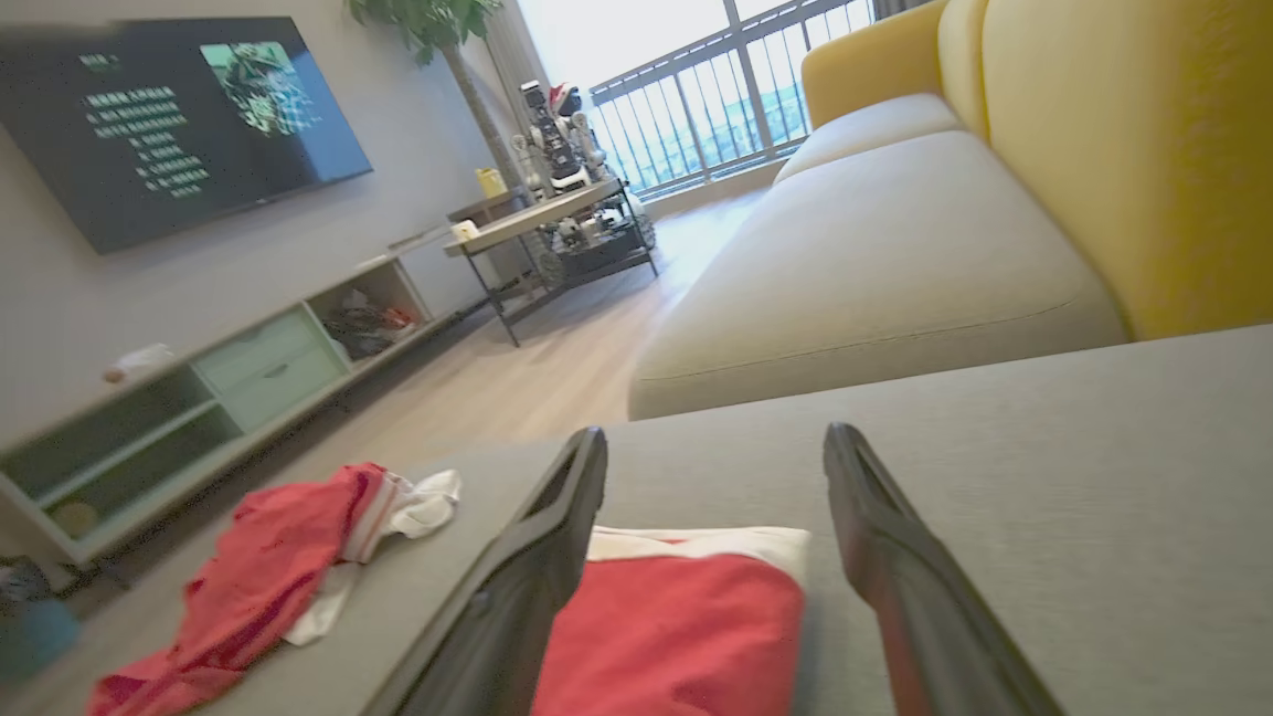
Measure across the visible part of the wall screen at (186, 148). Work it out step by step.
Actual size ≈ 74.2 cm
Opposite edges: (146, 20), (209, 221)
Size in pixels = sqrt((209 - 146)^2 + (221 - 20)^2) = 211 px
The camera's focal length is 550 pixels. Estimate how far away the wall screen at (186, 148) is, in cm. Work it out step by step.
Depth = focal length * actual size / size in pixels = 550 * 74.2 / 211 = 193.4 cm
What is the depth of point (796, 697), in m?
0.211
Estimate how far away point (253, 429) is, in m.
1.785
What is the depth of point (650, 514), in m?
0.346
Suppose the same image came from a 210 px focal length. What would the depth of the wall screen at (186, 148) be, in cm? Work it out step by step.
Depth = focal length * actual size / size in pixels = 210 * 74.2 / 211 = 73.8 cm
